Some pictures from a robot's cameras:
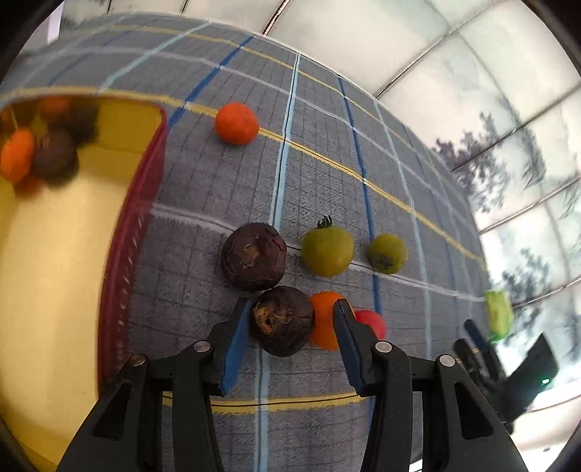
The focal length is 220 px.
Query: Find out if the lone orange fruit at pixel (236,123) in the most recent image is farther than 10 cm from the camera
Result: yep
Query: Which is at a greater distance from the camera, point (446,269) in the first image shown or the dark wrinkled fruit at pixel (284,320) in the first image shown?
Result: Point (446,269) in the first image shown.
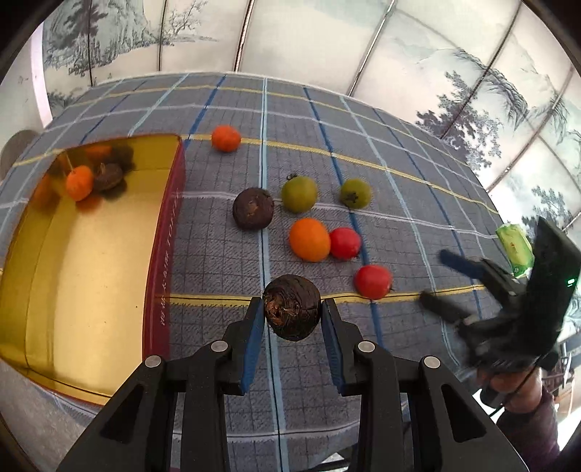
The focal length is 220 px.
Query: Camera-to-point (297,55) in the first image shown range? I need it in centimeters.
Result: I'd estimate 33.4 cm.
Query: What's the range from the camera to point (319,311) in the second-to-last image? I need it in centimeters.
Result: Its depth is about 12.6 cm.
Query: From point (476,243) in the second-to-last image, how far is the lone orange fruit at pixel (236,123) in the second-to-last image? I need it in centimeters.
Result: They're about 68.0 cm apart.
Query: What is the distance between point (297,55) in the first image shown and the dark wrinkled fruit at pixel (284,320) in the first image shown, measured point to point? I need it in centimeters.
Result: That's roughly 48.4 cm.
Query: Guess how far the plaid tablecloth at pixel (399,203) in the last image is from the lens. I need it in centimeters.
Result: Roughly 29.7 cm from the viewpoint.
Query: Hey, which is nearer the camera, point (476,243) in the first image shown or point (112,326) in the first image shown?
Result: Point (112,326) in the first image shown is nearer.
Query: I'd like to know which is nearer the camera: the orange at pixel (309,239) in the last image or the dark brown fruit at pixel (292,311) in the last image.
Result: Should be the dark brown fruit.
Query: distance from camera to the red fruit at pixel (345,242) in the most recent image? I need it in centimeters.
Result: 19.9 cm or so.
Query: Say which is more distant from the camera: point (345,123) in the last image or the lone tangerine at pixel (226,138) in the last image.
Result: Point (345,123) in the last image sits farther back.
